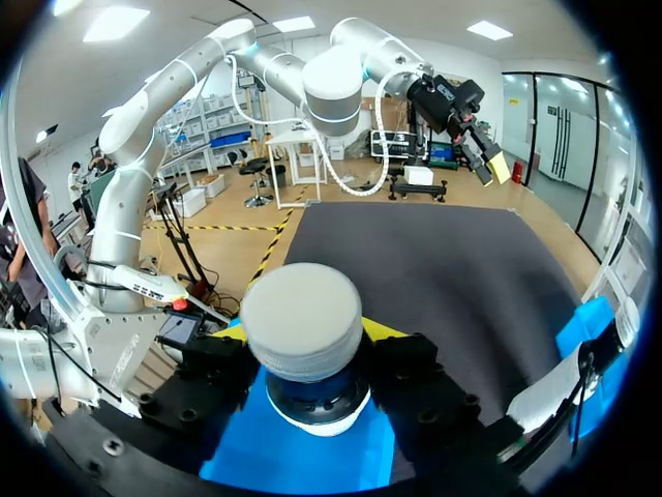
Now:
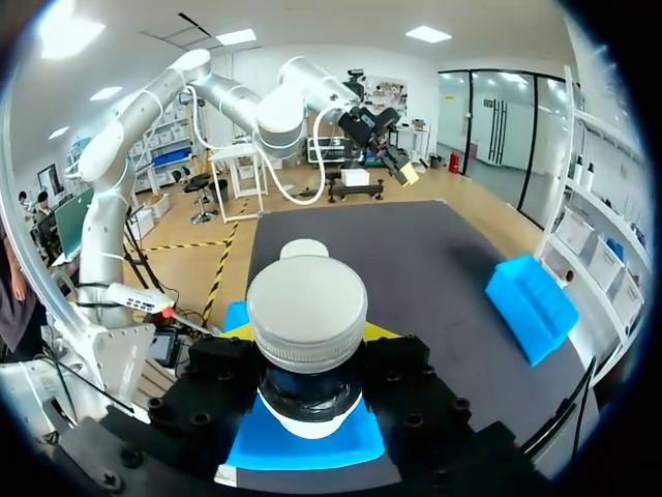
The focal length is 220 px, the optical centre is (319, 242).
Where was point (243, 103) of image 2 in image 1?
[289, 70]
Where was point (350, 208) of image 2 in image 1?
[409, 206]
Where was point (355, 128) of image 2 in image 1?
[429, 101]
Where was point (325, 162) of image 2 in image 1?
[388, 156]
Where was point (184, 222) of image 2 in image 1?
[237, 204]
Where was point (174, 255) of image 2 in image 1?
[221, 236]
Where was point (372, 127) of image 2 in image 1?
[452, 101]
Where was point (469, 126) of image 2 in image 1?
[533, 134]
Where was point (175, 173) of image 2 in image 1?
[230, 154]
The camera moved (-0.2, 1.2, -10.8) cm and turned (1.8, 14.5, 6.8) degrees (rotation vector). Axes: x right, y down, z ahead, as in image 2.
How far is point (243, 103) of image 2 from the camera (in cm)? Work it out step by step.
Same point in image 1: (289, 70)
Lens distortion: too large to triangulate
Depth ~ 43.5 cm
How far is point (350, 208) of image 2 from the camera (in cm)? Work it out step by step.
Same point in image 1: (409, 206)
Lens distortion: too large to triangulate
Depth ~ 68.9 cm
